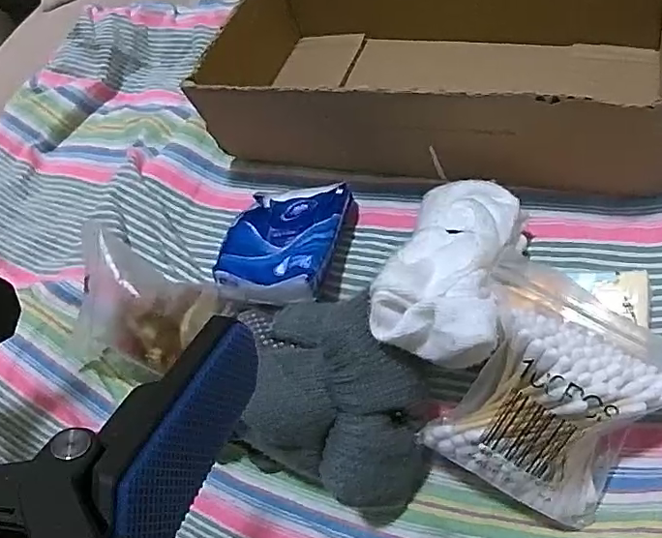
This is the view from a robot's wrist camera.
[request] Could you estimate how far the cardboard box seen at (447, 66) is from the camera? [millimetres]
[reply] roughly 346 millimetres
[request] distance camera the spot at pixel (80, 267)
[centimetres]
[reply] roughly 34.1 centimetres
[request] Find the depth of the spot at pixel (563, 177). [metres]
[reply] roughly 0.259 metres
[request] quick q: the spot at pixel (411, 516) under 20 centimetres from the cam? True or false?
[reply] false
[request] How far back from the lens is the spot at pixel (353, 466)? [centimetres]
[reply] roughly 23.1 centimetres
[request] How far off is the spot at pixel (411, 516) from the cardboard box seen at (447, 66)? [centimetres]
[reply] roughly 25.7 centimetres
